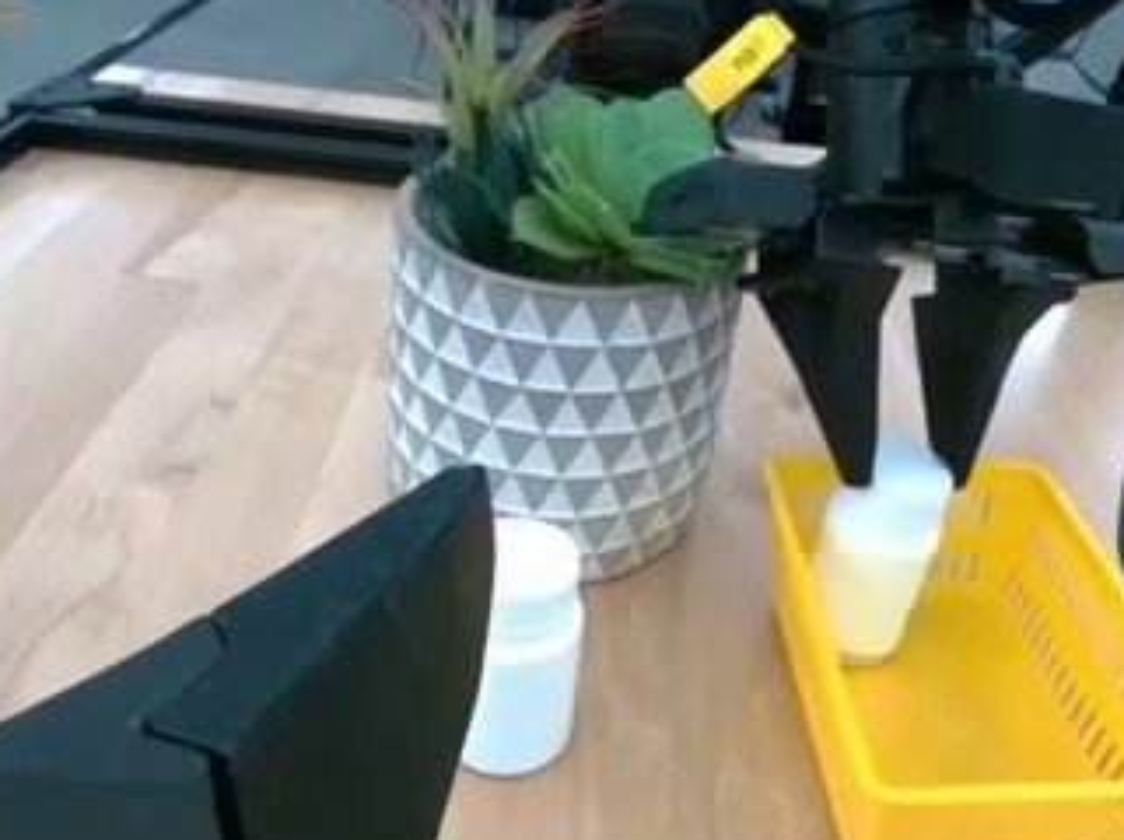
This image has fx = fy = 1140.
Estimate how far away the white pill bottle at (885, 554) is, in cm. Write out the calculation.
True size: about 3.8 cm
Edges: (822, 530), (926, 571)
Size in the image = sqrt((926 - 822)^2 + (571 - 530)^2) = 112 px
Depth = focal length * true size / size in the image = 1140 * 3.8 / 112 = 38.7 cm
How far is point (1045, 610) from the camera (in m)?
0.415
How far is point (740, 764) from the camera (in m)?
0.366
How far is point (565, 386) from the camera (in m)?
0.384
